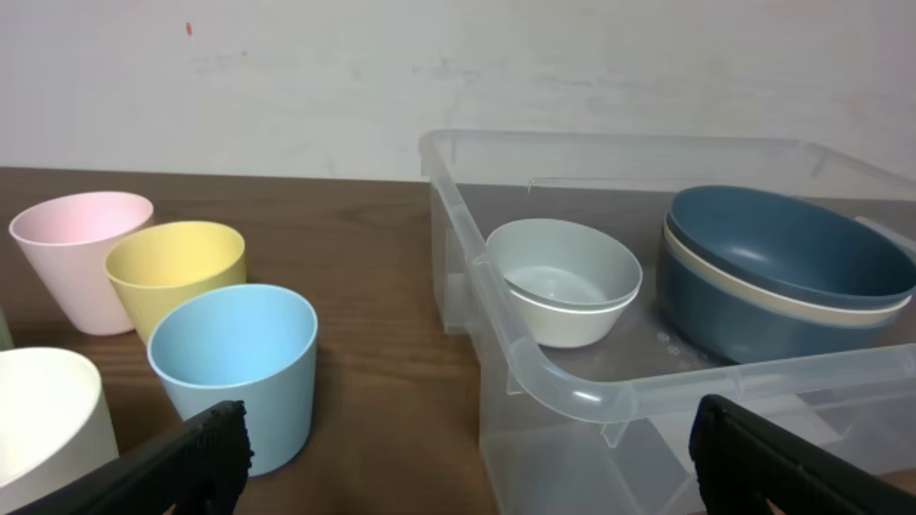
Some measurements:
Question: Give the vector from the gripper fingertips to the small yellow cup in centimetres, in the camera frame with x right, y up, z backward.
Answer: -19.2, 3.3, -21.8

